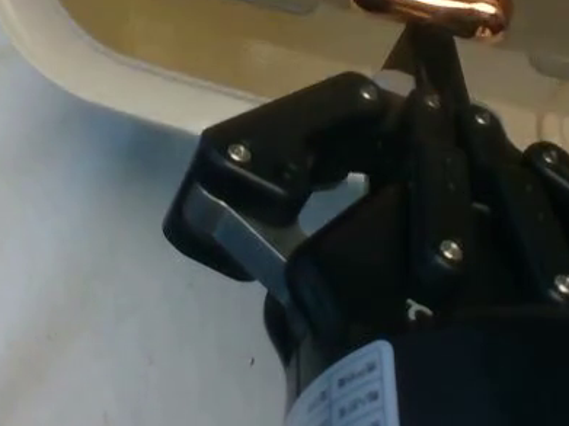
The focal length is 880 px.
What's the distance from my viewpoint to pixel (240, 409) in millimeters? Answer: Approximately 465 millimeters
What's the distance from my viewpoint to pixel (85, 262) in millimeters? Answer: Approximately 477 millimeters
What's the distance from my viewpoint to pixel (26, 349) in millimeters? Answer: Approximately 479 millimeters
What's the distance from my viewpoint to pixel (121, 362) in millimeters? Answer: Approximately 473 millimeters
